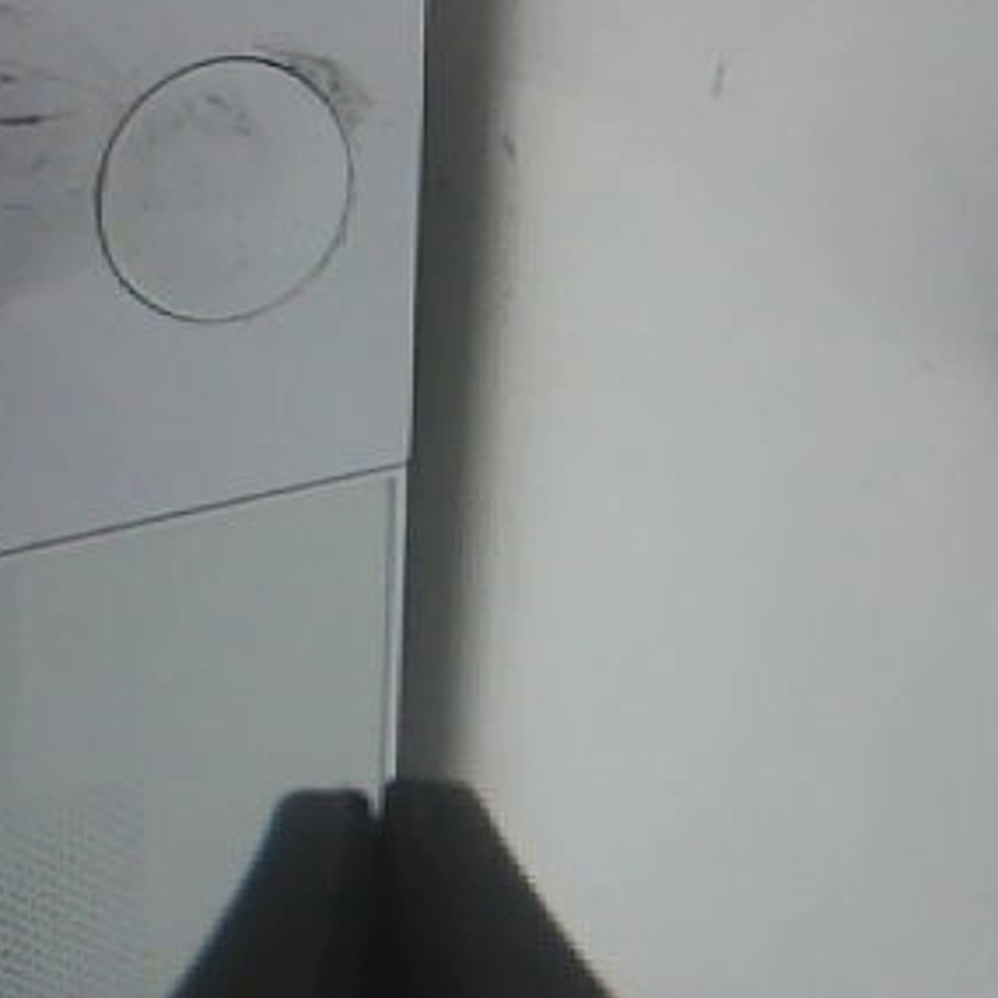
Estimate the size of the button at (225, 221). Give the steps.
Actual size ≈ 3.4 cm
Endpoints: (225, 57), (225, 320)
Size in pixels = 320 − 57 = 263 px
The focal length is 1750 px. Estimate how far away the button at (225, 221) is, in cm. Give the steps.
Depth = focal length × actual size ÷ size in pixels = 1750 × 3.4 ÷ 263 = 22.6 cm
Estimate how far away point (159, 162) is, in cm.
21.9
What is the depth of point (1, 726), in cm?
24.6
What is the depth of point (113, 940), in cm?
27.4
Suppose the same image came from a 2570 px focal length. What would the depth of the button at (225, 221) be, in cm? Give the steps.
Depth = focal length × actual size ÷ size in pixels = 2570 × 3.4 ÷ 263 = 33.2 cm
